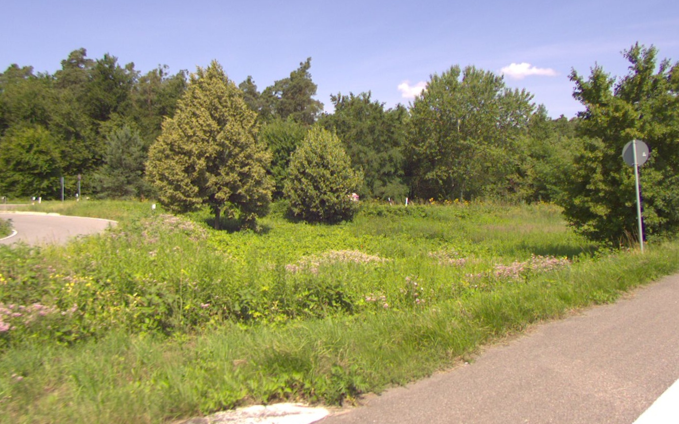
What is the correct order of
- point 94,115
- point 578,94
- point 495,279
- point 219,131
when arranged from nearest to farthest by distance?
point 495,279 → point 578,94 → point 219,131 → point 94,115

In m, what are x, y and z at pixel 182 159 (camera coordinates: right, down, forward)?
(-8.36, -2.68, 26.23)

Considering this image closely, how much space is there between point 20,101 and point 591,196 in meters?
65.9

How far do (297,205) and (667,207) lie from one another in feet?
75.4

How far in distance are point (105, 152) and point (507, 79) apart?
1906 inches

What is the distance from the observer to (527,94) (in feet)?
173

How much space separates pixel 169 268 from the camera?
7107mm

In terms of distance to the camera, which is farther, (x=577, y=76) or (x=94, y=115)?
(x=94, y=115)

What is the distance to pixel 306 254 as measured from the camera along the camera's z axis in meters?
21.7

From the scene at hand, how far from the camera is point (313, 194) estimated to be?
1381 inches

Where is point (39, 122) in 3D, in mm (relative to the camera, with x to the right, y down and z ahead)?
(-38742, -11047, 61548)

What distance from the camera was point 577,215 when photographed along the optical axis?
2029cm

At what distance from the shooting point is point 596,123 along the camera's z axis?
17.9 m

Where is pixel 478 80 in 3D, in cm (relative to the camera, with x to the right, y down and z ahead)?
(1550, -1428, 5858)

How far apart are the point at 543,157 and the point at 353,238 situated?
4676cm

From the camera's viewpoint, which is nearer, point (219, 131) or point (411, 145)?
point (219, 131)

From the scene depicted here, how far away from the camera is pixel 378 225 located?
31478 mm

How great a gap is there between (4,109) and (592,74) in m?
66.0

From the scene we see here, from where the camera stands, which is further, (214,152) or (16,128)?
(16,128)

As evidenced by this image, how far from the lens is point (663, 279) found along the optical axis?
938 cm

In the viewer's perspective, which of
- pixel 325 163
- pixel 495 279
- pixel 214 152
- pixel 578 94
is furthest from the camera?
pixel 325 163

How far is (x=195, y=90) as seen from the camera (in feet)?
88.1

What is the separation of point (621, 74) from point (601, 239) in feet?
19.2
